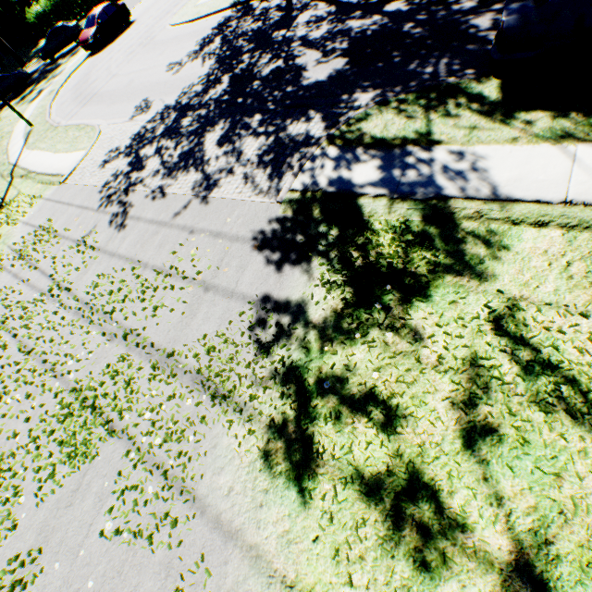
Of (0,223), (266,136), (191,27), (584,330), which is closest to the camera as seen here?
(584,330)

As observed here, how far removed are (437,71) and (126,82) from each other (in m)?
15.8

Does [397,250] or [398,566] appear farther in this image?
[397,250]

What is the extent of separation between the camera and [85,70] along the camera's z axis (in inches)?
811

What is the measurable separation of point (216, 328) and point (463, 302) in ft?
12.1

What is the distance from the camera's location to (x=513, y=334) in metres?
3.37

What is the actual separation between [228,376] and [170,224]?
442 cm

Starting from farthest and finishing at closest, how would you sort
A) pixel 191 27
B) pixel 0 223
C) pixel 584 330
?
pixel 191 27 > pixel 0 223 > pixel 584 330

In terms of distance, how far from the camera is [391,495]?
303 cm

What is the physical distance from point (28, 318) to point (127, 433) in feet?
16.0

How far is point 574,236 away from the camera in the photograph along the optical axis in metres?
3.66

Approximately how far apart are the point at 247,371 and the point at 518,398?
3274 mm

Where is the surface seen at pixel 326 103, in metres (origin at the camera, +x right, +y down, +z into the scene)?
(0.76, -4.70, 7.22)

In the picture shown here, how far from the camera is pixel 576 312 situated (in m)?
3.26

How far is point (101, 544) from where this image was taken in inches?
151

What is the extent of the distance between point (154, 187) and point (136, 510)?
7.51 m

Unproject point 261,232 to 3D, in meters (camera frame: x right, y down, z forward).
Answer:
(-0.67, -1.23, 5.75)

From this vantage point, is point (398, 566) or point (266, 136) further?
point (266, 136)

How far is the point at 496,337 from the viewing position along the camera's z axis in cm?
342

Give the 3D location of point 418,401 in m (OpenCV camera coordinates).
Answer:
(1.39, 1.20, 3.37)

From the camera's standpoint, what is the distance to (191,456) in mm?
3986

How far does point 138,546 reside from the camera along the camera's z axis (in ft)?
12.0

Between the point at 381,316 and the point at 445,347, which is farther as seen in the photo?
the point at 381,316
